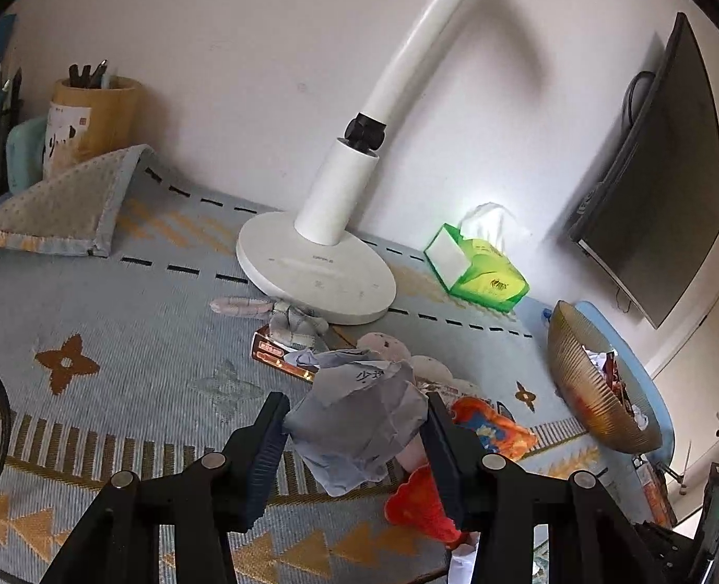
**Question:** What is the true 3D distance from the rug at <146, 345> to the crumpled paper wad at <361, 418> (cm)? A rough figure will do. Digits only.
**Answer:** 14

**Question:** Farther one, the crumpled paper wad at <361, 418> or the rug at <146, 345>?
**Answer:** rug

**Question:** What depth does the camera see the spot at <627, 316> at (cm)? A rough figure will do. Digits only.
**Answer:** 84

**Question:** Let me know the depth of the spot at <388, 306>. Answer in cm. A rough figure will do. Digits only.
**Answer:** 28

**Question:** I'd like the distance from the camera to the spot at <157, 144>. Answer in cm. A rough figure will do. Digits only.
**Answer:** 27

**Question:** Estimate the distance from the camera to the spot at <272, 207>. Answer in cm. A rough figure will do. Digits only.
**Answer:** 36

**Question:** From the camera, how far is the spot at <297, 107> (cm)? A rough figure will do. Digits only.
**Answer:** 29

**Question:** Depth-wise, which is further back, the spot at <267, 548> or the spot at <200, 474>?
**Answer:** spot at <267, 548>

